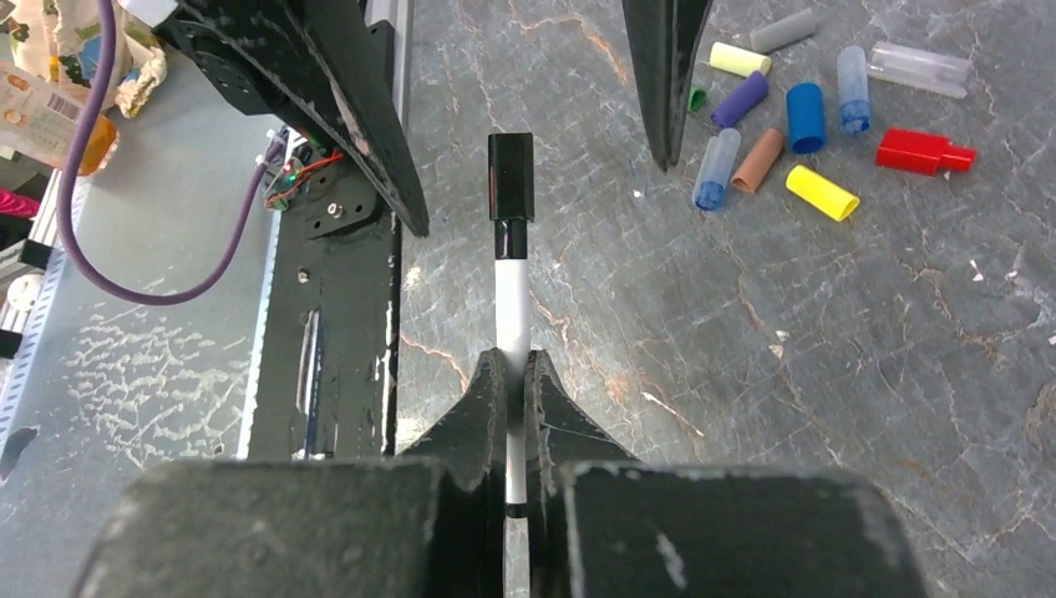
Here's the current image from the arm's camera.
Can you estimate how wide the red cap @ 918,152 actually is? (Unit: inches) Roughly 0.7 in.
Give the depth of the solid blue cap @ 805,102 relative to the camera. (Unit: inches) About 9.9 in.
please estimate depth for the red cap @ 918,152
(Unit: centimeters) About 22.5 cm from the camera.
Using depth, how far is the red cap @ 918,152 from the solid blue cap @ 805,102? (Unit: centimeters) Roughly 5.3 cm.
